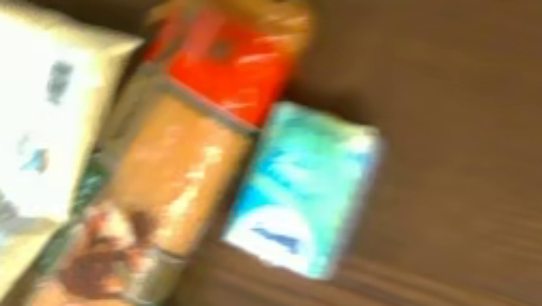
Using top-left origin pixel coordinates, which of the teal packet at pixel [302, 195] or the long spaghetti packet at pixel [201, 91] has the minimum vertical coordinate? the long spaghetti packet
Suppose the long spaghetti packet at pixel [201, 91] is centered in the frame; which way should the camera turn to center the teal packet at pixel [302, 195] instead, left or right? right
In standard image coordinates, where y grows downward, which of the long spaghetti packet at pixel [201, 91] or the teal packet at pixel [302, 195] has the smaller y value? the long spaghetti packet
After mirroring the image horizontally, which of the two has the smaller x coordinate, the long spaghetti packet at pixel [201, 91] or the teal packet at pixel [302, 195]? the teal packet
